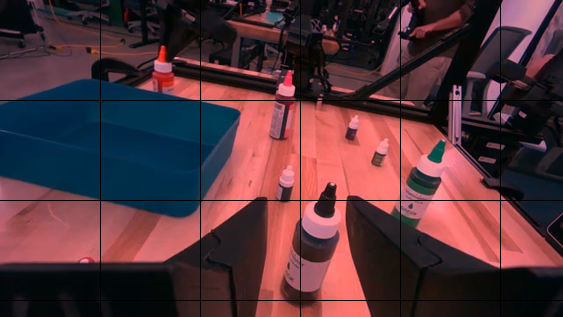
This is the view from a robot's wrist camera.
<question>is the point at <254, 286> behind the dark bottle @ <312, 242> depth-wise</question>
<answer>no</answer>
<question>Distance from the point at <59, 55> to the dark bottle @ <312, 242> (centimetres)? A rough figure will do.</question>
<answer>391</answer>
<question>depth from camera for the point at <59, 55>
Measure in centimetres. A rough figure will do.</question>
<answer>303</answer>
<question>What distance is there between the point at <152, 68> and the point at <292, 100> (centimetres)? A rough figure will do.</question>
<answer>43</answer>
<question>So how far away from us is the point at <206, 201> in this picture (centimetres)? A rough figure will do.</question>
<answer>34</answer>
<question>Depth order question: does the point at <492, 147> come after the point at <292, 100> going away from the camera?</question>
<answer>yes</answer>
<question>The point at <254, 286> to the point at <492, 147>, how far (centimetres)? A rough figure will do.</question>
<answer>87</answer>
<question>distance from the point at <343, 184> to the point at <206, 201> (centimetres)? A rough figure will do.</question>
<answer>20</answer>
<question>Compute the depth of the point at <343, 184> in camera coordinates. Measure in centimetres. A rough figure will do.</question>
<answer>43</answer>
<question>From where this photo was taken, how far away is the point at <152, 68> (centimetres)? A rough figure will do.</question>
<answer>71</answer>
